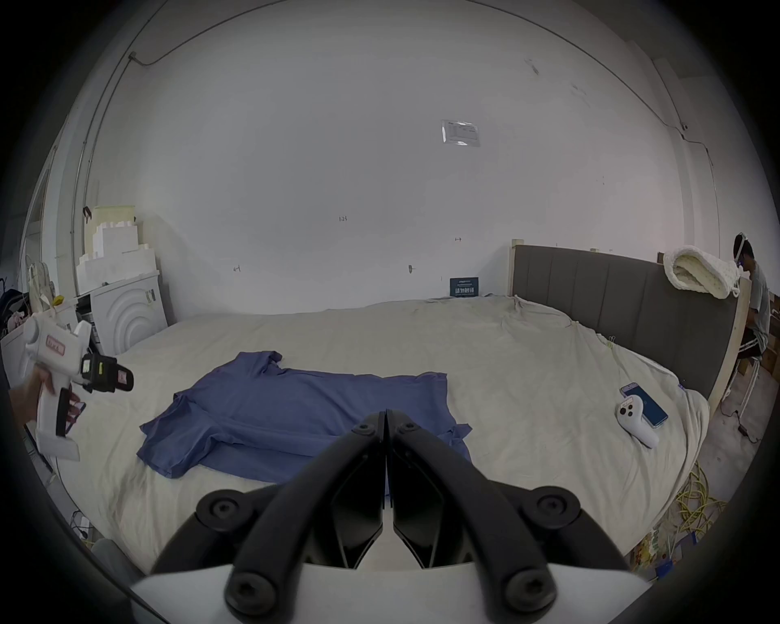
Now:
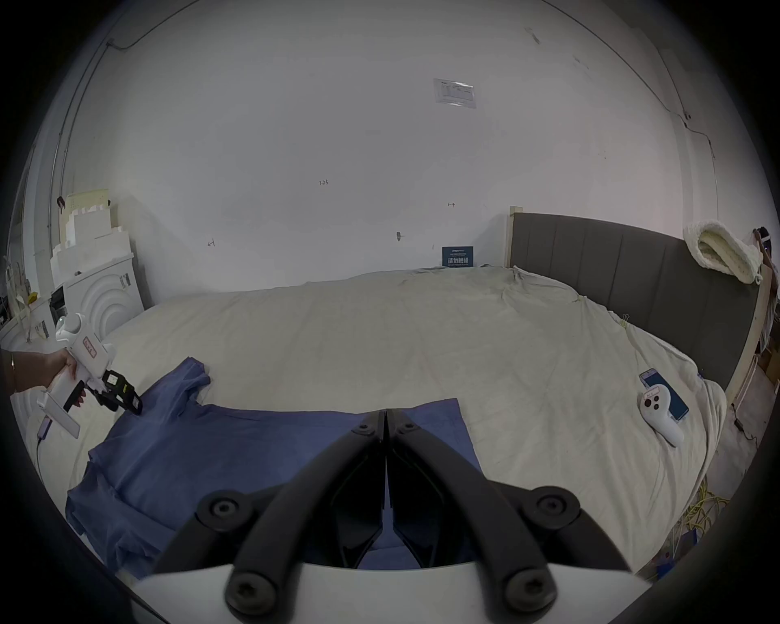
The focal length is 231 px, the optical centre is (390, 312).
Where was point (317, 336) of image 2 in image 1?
[342, 358]
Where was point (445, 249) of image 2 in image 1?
[453, 280]
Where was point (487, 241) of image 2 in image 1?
[491, 272]
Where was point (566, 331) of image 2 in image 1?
[555, 353]
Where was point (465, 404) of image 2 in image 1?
[463, 413]
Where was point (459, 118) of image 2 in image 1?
[465, 156]
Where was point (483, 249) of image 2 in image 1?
[488, 280]
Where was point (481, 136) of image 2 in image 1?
[485, 173]
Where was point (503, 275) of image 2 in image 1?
[505, 304]
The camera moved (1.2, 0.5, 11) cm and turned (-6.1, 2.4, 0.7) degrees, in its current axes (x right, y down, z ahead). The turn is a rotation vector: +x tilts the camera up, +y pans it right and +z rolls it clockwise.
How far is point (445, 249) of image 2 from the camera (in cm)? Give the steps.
In image 1: (453, 280)
Lens distortion: small
Corrected for the turn = (453, 280) rotated by (6.1, -2.4, -0.7) degrees = (443, 254)
Disparity in y = 254 − 249 = 5 px, too small to triangulate
Estimated depth ≈ 112.4 cm
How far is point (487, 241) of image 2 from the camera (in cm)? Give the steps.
In image 1: (491, 272)
Lens distortion: too large to triangulate
Estimated depth ≈ 113.4 cm
